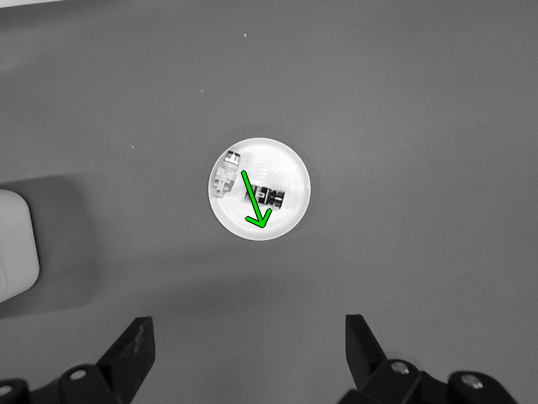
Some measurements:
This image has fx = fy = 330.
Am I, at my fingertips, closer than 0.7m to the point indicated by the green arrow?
yes
